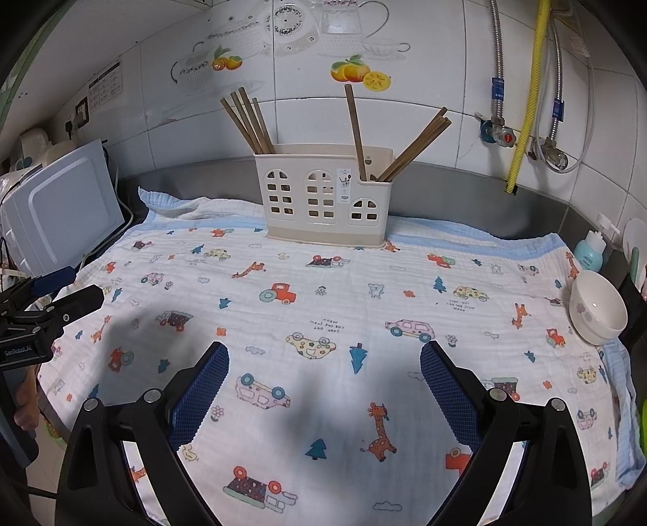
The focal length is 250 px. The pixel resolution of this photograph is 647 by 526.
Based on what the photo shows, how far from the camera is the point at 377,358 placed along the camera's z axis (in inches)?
9.09

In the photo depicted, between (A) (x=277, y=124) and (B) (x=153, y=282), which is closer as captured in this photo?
(B) (x=153, y=282)

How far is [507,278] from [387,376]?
0.26 m

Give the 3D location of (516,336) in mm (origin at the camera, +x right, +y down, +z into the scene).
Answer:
(239, 75, 232)

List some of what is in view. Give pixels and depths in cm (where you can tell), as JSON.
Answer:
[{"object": "patterned cloth", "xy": [323, 323], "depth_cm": 26.5}, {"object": "white appliance", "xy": [65, 202]}, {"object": "blue bottle", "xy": [590, 251]}, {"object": "white bowl", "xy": [598, 307]}, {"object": "cream utensil holder", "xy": [325, 194], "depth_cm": 33.0}]

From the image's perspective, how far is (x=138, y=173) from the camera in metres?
0.48

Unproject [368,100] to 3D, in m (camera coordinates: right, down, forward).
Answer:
(0.076, -0.292, 0.338)

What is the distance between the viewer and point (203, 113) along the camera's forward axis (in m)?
0.38

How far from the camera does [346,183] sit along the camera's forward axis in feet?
1.03

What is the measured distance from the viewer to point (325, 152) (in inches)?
13.64

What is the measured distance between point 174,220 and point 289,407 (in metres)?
0.47

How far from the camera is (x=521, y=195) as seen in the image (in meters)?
0.35

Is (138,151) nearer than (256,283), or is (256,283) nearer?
(256,283)

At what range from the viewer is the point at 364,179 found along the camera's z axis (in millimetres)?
307

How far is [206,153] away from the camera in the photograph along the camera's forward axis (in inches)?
17.20

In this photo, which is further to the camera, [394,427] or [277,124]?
[277,124]

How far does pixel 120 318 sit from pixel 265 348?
22.8 centimetres

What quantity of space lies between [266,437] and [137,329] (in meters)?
0.22
